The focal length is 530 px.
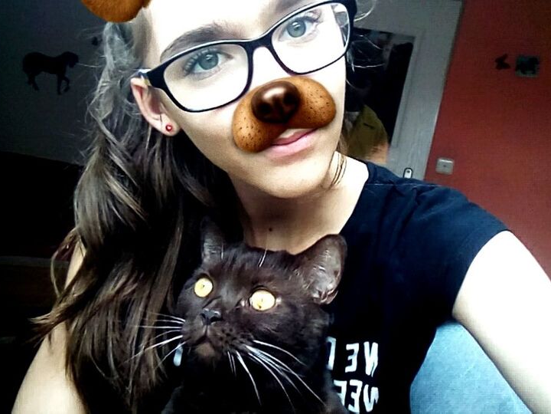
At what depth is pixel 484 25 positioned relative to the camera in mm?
456

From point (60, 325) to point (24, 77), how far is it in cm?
24

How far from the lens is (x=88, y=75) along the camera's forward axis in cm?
50

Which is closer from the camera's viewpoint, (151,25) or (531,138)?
(151,25)

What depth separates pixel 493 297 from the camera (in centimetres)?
36

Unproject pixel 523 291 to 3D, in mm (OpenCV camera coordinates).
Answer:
(165, 56, 348)

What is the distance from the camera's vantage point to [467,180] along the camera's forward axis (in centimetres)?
48

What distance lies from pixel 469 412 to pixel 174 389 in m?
0.24

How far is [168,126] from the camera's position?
43 cm

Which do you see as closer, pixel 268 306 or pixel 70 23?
pixel 268 306

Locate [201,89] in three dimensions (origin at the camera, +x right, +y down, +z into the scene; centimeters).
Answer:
(-5, -9, 38)

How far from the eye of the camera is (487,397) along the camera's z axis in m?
0.42

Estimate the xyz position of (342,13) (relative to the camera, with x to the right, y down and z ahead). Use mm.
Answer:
(48, -140, 379)

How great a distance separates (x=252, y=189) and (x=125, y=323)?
0.17m

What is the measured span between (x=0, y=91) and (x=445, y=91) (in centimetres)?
41

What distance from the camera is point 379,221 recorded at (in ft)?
1.44

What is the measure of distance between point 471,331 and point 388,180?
15 centimetres

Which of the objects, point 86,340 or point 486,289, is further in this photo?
point 86,340

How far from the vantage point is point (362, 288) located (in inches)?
16.7

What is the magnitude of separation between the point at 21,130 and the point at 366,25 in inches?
12.9

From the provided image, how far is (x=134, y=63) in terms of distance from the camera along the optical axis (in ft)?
1.38
